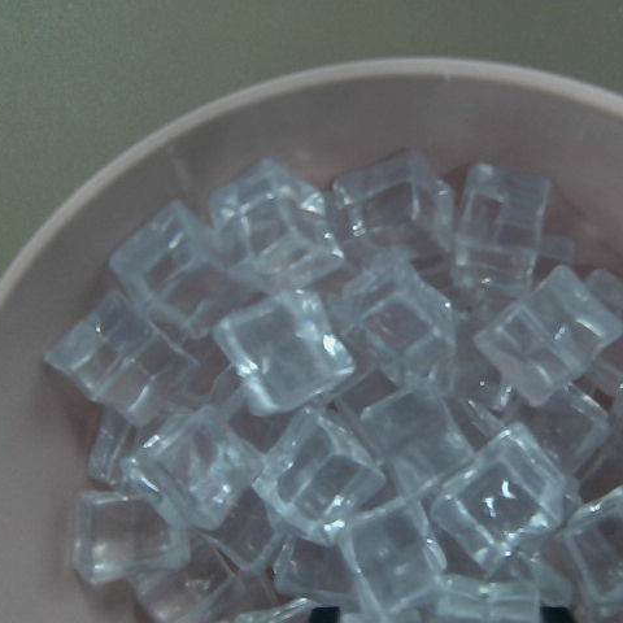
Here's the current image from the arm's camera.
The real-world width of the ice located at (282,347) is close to 2.5 cm.
